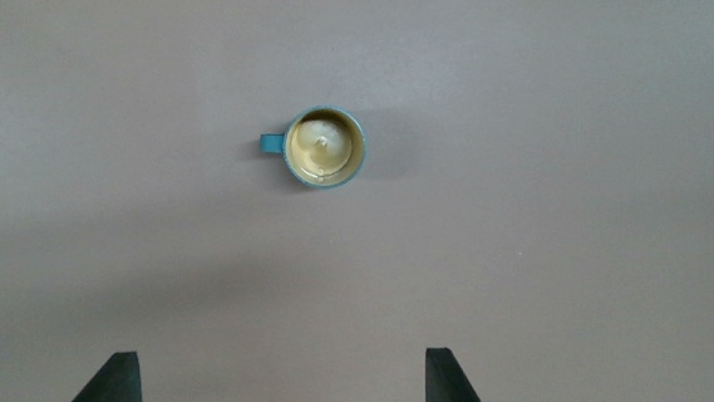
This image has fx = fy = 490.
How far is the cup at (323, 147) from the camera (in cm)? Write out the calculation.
True span: about 9.0 cm
Edges: (289, 167), (359, 127)
Span in pixels = sqrt((359 - 289)^2 + (167 - 127)^2) = 81 px
Depth = focal length * true span / span in pixels = 490 * 9.0 / 81 = 54.4 cm
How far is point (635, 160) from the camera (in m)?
0.59
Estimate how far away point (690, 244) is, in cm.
60.8
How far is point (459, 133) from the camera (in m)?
0.58
